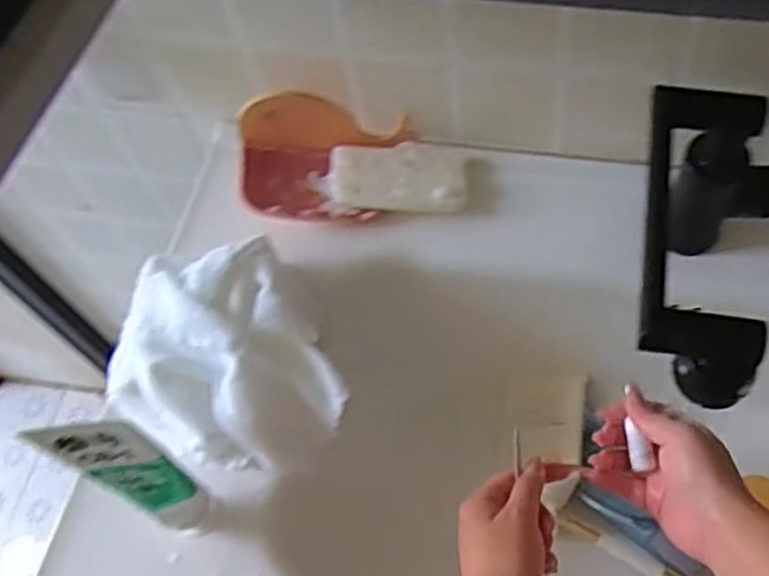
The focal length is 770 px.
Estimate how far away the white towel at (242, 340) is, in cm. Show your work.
Edges: (105, 392), (348, 392)
True size ~ 19.1 cm
Size in the image = 348 - 105 = 243 px
Distance from the camera = focal length * true size / size in the image = 770 * 19.1 / 243 = 60.5 cm
